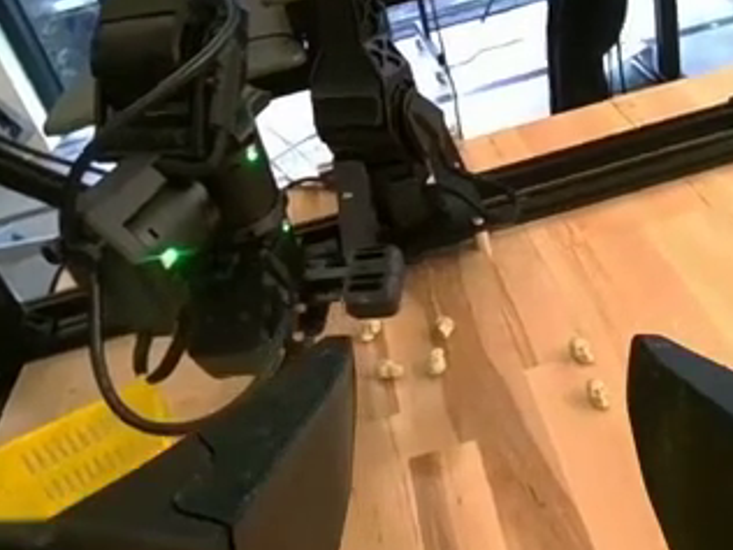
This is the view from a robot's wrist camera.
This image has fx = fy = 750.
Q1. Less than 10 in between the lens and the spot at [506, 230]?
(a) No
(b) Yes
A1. a

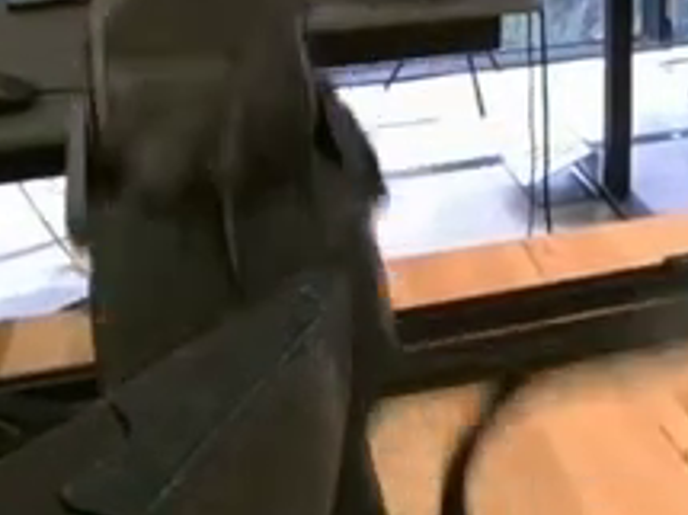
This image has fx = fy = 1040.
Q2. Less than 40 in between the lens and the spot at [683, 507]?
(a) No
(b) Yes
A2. b

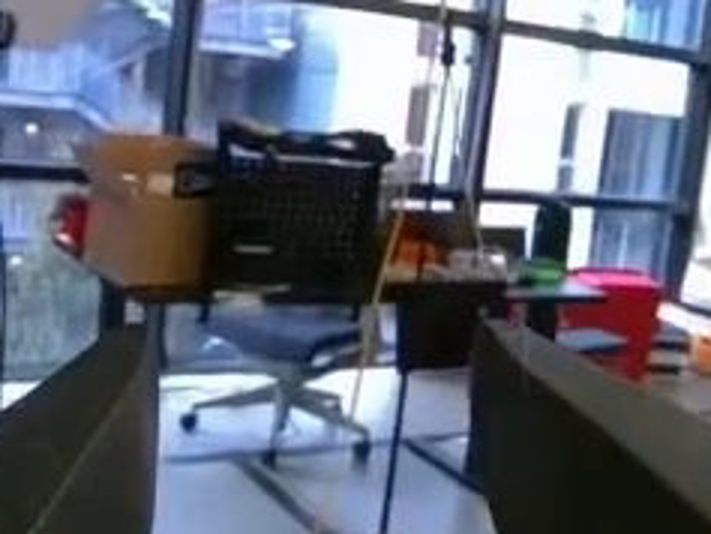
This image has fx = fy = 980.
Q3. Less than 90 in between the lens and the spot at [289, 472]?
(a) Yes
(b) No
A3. b

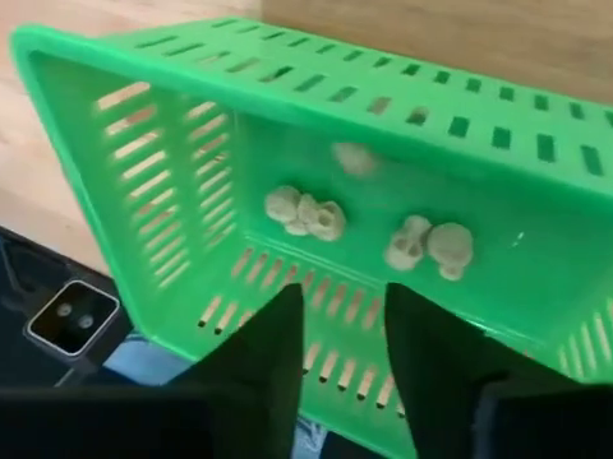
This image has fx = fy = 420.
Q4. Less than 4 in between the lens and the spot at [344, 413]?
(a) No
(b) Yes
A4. a

